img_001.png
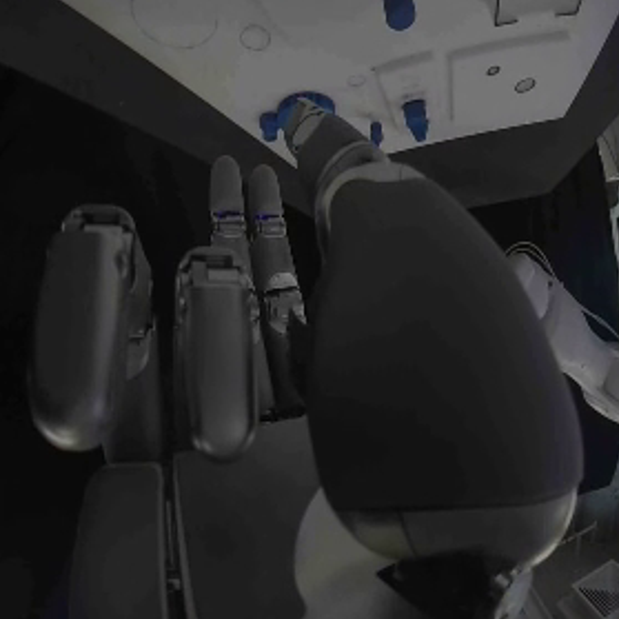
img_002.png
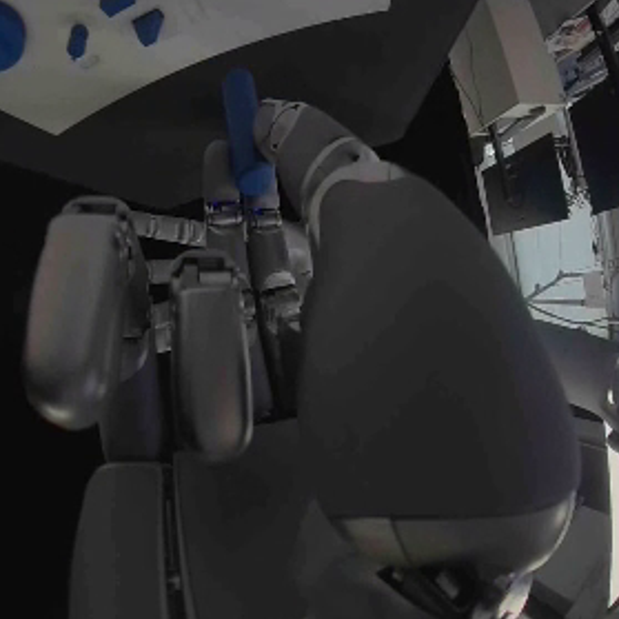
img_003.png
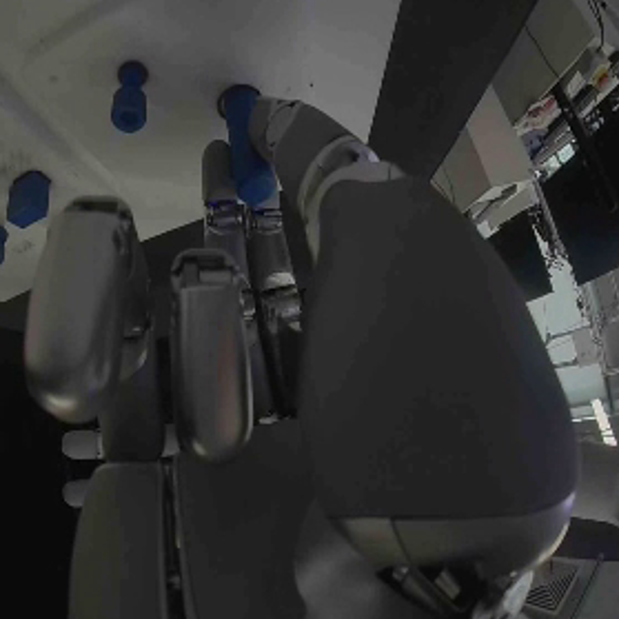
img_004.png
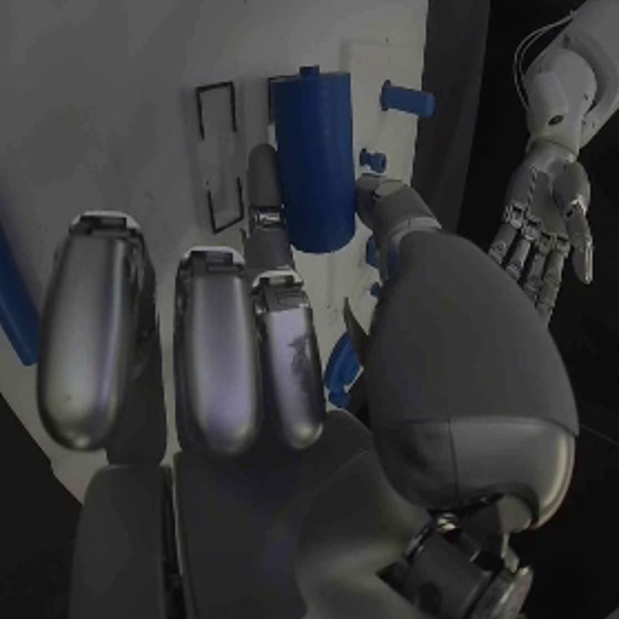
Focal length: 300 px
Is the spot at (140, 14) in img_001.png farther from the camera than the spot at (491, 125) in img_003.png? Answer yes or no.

no

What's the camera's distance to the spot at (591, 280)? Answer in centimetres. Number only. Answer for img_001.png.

101.4

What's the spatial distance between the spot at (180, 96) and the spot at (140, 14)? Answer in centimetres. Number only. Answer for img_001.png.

9.8

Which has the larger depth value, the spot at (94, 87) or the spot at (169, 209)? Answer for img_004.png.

spot at (169, 209)

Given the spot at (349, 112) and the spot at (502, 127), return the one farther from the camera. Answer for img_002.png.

spot at (502, 127)

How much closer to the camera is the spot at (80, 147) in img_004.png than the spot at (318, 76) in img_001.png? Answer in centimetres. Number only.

14.1

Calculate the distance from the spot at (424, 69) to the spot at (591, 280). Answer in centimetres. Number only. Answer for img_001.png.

145.6

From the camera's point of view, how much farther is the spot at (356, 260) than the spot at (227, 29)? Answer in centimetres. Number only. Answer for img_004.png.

16.7

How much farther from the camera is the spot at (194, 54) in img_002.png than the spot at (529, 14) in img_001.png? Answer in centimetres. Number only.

9.4

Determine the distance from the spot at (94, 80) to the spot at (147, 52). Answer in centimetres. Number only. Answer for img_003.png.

2.5

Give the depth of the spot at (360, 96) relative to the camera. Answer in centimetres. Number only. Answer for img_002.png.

38.6

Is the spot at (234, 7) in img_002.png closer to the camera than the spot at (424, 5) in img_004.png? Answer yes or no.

yes

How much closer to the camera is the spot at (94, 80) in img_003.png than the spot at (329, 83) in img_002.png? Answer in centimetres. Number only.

24.7

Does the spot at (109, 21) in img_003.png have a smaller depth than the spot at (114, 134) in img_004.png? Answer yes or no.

yes

